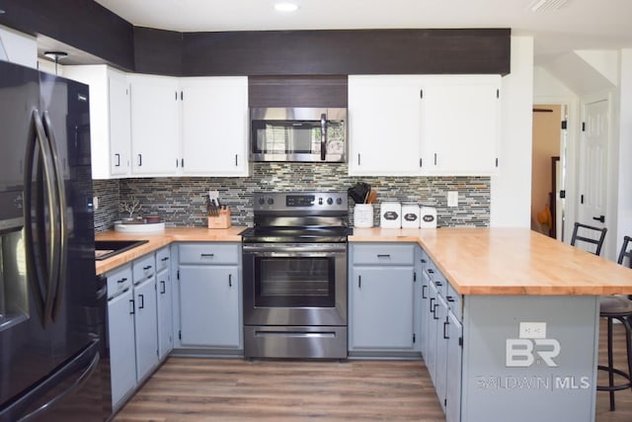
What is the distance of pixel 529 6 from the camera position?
10.6ft

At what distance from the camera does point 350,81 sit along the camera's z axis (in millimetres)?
3889

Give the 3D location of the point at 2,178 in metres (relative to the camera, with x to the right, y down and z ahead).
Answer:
(-0.96, -0.10, 1.66)

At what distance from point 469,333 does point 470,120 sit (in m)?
2.05

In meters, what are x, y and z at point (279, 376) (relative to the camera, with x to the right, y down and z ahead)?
(-0.24, 1.08, 3.54)

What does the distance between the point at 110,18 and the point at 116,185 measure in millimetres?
1393

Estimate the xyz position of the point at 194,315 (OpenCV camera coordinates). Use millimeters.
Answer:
(-859, 737, 3803)

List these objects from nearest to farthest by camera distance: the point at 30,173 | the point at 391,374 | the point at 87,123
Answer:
the point at 30,173, the point at 87,123, the point at 391,374

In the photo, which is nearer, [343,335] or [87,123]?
[87,123]

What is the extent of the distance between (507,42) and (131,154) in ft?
9.01

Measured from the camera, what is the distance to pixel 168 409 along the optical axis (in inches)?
120

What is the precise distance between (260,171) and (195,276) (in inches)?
39.0

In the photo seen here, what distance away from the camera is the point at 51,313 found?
1.93 m

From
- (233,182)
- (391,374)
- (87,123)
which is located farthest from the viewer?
(233,182)

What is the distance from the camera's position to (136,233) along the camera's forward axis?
12.8ft

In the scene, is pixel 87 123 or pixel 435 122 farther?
pixel 435 122

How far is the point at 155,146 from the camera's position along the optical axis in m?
3.88

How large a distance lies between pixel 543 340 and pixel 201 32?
9.83 ft

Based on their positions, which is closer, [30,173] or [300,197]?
[30,173]

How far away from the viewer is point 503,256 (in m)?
2.86

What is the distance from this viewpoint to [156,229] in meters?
3.98

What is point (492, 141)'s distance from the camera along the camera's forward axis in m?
3.88

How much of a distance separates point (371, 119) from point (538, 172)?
4.37 metres
